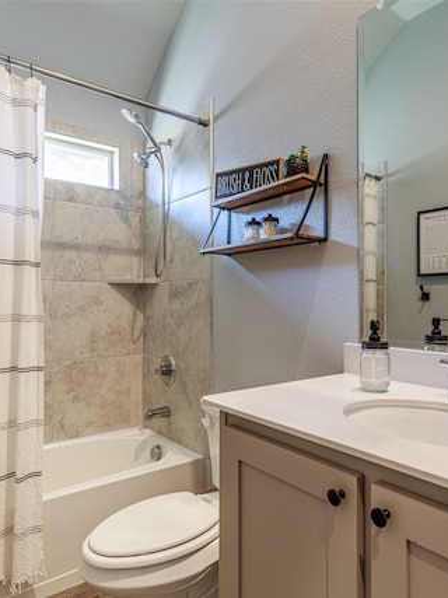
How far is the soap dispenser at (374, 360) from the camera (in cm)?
112.6
